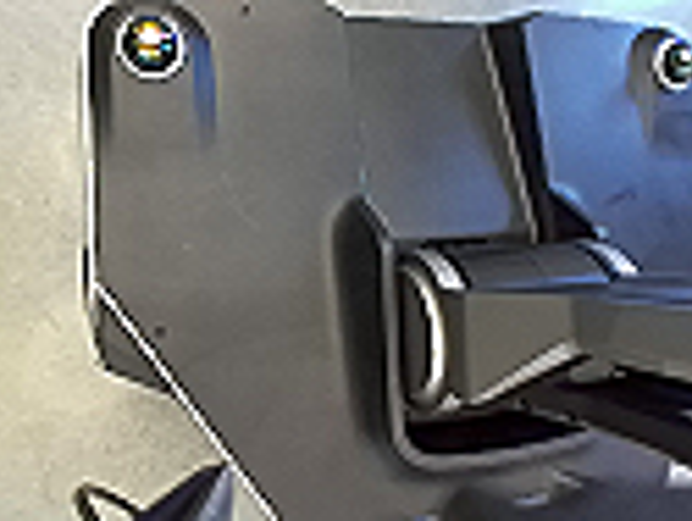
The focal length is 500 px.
<question>What's the length of the vector from point x=290, y=285 to point x=268, y=85 in cm?</question>
<answer>17.4cm.</answer>
<question>Depth comparison between point x=401, y=80 and point x=290, y=285: which is farther?</question>
<answer>Point x=401, y=80.</answer>
<question>Work out how far point x=268, y=85 is from the camera's viewpoint. Report lengths in cm.</question>
<answer>43.0cm.</answer>
<question>How far does point x=572, y=307 lie from the point of view of this shot in cm?</question>
<answer>28.6cm.</answer>
<question>Distance of point x=606, y=412 from the lens in cm?</question>
<answer>29.2cm.</answer>
<question>When you look at this picture and think about how far things are from the camera, which would you say is nearer, point x=19, y=468 or point x=351, y=207?</question>
<answer>Point x=351, y=207.</answer>
<question>Next, the distance between point x=606, y=412 and point x=351, y=207. Report lengths in cm.</question>
<answer>23.4cm.</answer>
